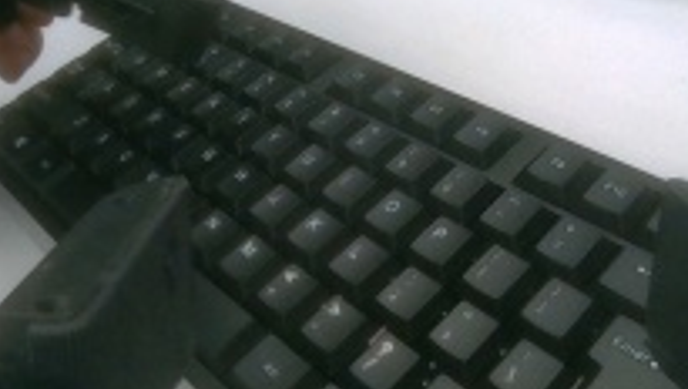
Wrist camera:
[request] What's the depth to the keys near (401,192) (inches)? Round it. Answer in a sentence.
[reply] The camera is separated from the keys near (401,192) by 9 in.
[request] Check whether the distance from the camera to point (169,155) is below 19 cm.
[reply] No.
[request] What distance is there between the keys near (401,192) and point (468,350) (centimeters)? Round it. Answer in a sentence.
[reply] The actual distance between the keys near (401,192) and point (468,350) is close to 6 cm.
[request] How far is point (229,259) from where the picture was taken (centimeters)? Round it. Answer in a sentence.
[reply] Point (229,259) has a depth from the camera of 22 cm.
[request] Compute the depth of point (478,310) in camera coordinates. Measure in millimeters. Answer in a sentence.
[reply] Seen from the camera, point (478,310) lies at a depth of 185 mm.
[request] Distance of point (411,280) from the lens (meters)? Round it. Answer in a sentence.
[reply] The range from the camera to point (411,280) is 0.20 m.
